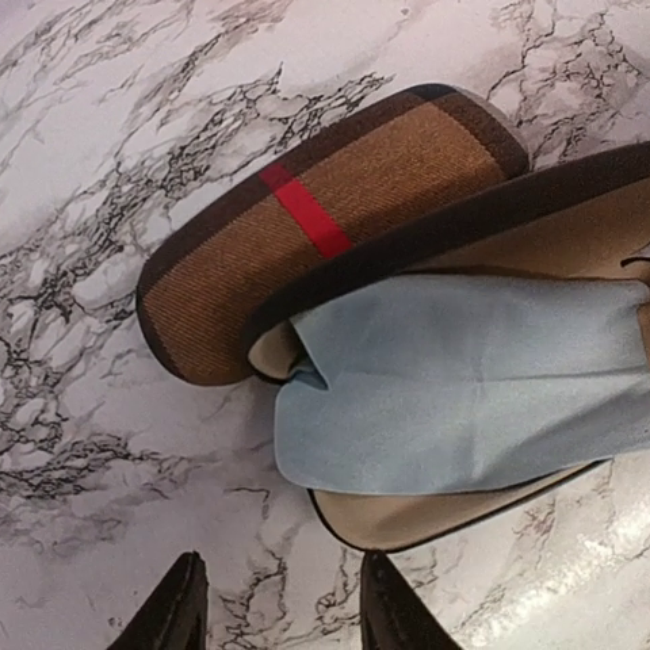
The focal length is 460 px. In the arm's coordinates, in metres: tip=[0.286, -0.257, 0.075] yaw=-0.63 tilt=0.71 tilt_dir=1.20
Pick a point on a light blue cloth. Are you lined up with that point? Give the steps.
Light blue cloth: at (439, 385)
Where the gripper would land, going straight down: (323, 525)
Offset right in the image ≈ 0.040 m
Offset up in the image ≈ 0.047 m
Image right, in the arm's axes = (cos(yaw), sin(yaw)) = (cos(-0.63), sin(-0.63)) = (0.808, -0.589)
Image up, in the arm's axes = (-sin(yaw), cos(yaw)) = (0.589, 0.808)
Move = offset right × image right + offset up × image up = 0.040 × (0.808, -0.589) + 0.047 × (0.589, 0.808) = (0.060, 0.014) m
New position = tip + move = (0.286, -0.257) + (0.060, 0.014) = (0.346, -0.243) m
Distance to move = √(0.060² + 0.014²) = 0.062 m
Lined up (within 0.02 m)? 0.062 ≥ 0.02, so no
